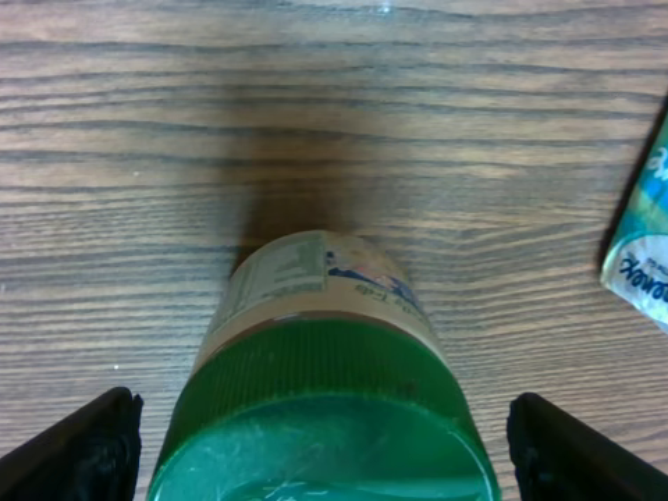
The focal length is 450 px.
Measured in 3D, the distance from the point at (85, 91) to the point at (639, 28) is one hundred sixty-five millimetres.
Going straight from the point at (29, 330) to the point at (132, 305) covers thirty-eight millimetres.
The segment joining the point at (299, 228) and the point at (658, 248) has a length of one hundred nine millimetres.
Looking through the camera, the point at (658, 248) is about one hundred thirty-three millimetres away.
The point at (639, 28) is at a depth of one hundred thirty-three millimetres.
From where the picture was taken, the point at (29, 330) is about one hundred fifty-seven millimetres away.
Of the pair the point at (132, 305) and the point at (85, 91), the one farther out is the point at (132, 305).
